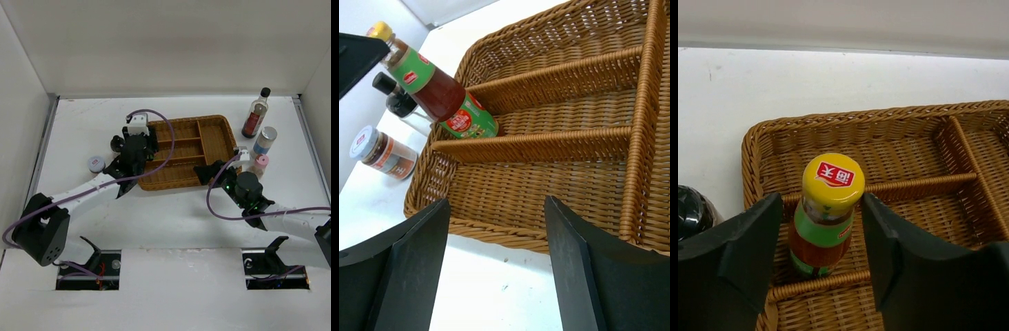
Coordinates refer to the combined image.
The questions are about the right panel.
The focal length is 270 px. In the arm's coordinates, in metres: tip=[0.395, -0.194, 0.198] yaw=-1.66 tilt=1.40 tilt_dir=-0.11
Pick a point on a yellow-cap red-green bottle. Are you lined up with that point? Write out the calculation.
Yellow-cap red-green bottle: pixel (827, 217)
Going straight down, the gripper lands at: (820, 199)
Error right in the picture ≈ 0.005 m
Error up in the picture ≈ -0.009 m
Picture right, in the arm's axes = (cos(yaw), sin(yaw)) = (cos(-1.66), sin(-1.66)) = (-0.089, -0.996)
Picture up, in the arm's axes = (-sin(yaw), cos(yaw)) = (0.996, -0.089)
Move = error right · picture right + error up · picture up = 0.005 · (-0.089, -0.996) + (-0.009) · (0.996, -0.089) = (-0.009, -0.004) m
Target = tip + move = (0.395, -0.194) + (-0.009, -0.004) = (0.386, -0.198) m
Distance to move = √((-0.009)² + (-0.004)²) = 0.010 m
Lined up (within 0.02 m)? 0.010 < 0.02, so yes
